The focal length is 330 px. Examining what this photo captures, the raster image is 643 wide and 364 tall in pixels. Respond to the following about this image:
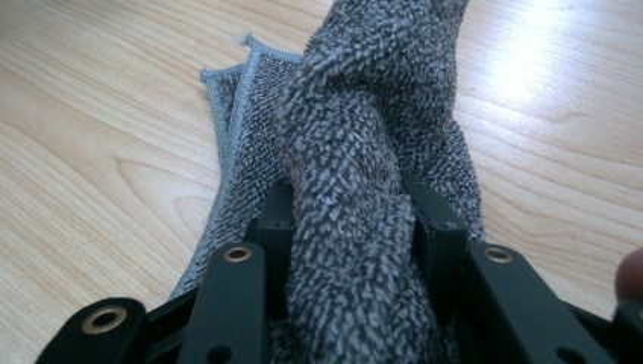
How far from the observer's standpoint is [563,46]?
0.178 meters

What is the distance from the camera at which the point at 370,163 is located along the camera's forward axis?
0.258ft

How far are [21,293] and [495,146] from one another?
0.176m

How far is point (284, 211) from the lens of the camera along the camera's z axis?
0.080m

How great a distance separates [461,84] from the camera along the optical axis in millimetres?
158

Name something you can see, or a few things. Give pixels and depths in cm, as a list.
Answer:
- cloth [364, 182]: 7.7 cm

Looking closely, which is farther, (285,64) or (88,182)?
(285,64)

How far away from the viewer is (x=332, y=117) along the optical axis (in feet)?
0.266

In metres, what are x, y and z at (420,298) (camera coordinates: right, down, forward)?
(0.022, 0.026, 0.072)

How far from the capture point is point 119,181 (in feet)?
0.404

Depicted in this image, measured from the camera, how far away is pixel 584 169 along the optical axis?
0.436 feet

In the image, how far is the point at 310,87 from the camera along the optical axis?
83mm

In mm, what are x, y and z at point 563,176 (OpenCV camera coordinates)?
(97, -2, 131)

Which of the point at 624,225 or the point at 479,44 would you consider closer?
the point at 624,225

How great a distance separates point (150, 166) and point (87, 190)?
2.3 cm

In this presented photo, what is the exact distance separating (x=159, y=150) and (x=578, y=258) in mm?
159

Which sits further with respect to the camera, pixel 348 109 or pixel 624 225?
pixel 624 225

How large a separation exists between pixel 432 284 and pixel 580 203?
0.091 metres
